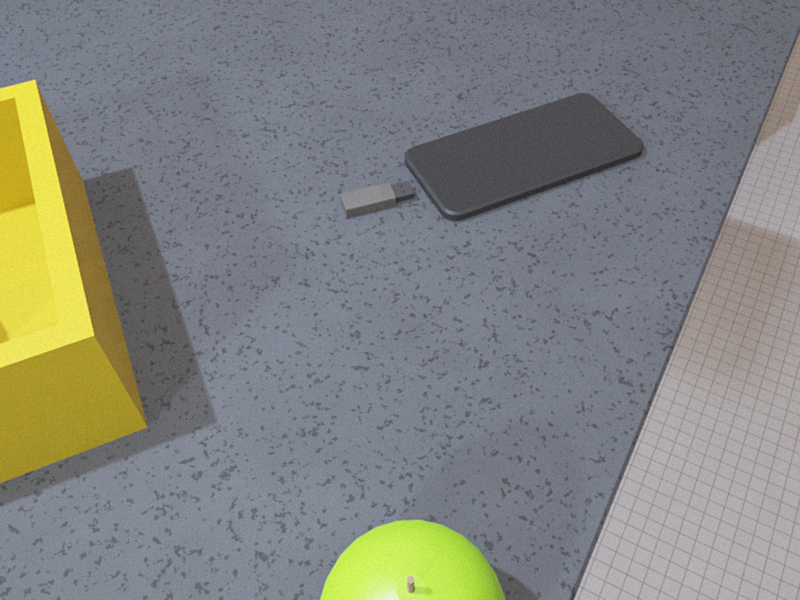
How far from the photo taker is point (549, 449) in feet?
1.133

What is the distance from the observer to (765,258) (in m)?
1.588

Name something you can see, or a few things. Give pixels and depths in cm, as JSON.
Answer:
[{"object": "plug", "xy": [375, 198], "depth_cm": 44.5}]

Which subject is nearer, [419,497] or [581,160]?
[419,497]

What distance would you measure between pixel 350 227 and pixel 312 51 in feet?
0.637

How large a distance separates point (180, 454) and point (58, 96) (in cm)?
32.4

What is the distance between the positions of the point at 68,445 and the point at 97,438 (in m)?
0.013

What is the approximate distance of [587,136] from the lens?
47.7cm

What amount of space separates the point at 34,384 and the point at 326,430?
0.129 m

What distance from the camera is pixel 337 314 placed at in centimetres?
40.0

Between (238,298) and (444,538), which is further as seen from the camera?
(238,298)

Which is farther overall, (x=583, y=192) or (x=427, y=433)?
(x=583, y=192)

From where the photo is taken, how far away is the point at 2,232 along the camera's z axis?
1.455ft

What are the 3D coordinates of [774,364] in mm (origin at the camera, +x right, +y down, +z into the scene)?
(720, 124, 1416)

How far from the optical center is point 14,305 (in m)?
0.407

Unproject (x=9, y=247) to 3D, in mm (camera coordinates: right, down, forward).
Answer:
(-231, -31, 435)

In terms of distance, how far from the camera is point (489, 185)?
17.72 inches

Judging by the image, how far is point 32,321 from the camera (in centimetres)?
39.9
